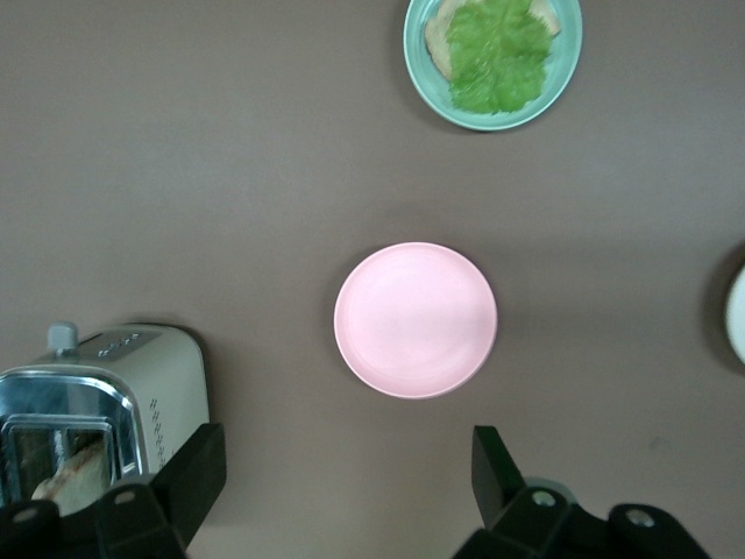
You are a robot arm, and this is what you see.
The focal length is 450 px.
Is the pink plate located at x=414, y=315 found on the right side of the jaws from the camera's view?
Yes.

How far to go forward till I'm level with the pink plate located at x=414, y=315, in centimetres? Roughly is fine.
42

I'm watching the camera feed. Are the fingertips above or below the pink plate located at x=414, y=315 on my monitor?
Below.

